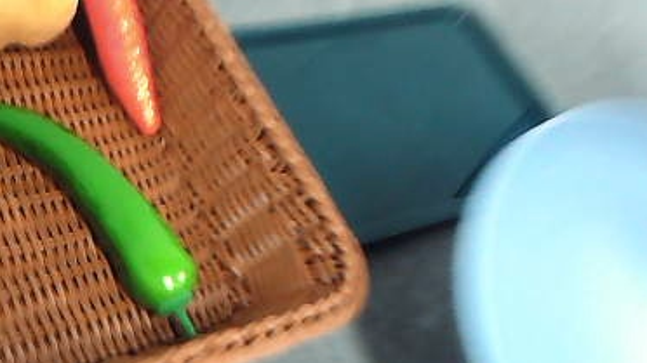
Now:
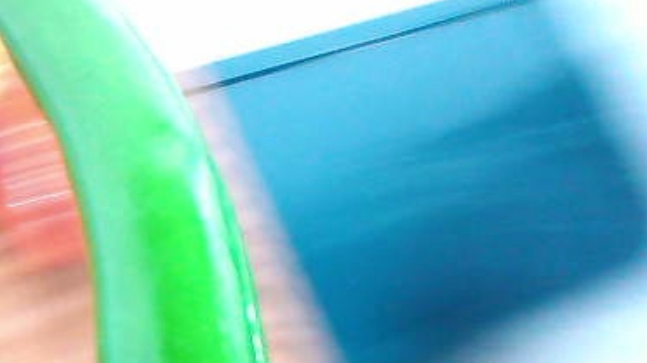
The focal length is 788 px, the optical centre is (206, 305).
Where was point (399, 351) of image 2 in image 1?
[401, 221]
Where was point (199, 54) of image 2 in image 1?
[247, 20]
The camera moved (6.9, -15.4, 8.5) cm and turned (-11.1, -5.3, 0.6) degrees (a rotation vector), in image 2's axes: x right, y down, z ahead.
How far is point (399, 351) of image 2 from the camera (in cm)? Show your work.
Match in image 1: (401, 221)
Lens distortion: small
Corrected for the turn = (401, 221) rotated by (11.1, 5.3, -0.6) degrees = (489, 54)
Disparity in y = 54 - 351 = -297 px
Pixels from centre = 54 - 305 = -251 px
Depth = (focal length * move down - pixels from centre * move ahead) / disparity = (788 * (-15.4) - (-251) * 8.5) / (-297) = (-12135.2 - (-2133.5)) / (-297) = -10001.7 / (-297) = 33.7 cm
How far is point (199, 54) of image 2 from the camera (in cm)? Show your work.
Match in image 1: (247, 20)
Lens distortion: small
Corrected for the turn = (247, 20) rotated by (11.1, 5.3, -0.6) degrees = (324, -173)
Disparity in y = -173 - 54 = -227 px
Pixels from centre = -173 - 305 = -478 px
Depth = (focal length * move down - pixels from centre * move ahead) / disparity = (788 * (-15.4) - (-478) * 8.5) / (-227) = (-12135.2 - (-4063)) / (-227) = -8072.2 / (-227) = 35.6 cm
